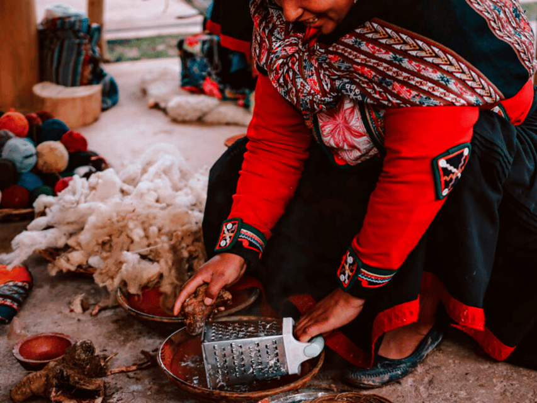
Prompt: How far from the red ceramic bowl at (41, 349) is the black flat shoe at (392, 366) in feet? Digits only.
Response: 2

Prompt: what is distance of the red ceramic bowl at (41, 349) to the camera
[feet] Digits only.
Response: 5

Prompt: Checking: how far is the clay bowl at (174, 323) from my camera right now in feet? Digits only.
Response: 5

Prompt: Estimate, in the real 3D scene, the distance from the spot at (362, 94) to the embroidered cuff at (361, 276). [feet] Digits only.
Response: 1

